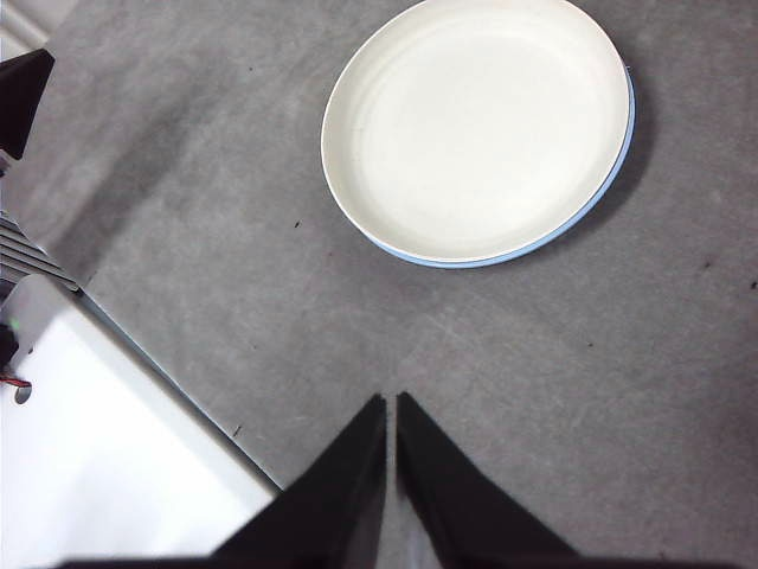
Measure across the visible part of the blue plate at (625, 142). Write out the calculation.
True span ≈ 20.8 cm
Edge pixels: (321, 134), (631, 134)
Span in pixels = 631 - 321 = 310 px
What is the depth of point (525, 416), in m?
0.307
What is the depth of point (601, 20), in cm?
37.9
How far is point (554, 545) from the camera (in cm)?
6.8
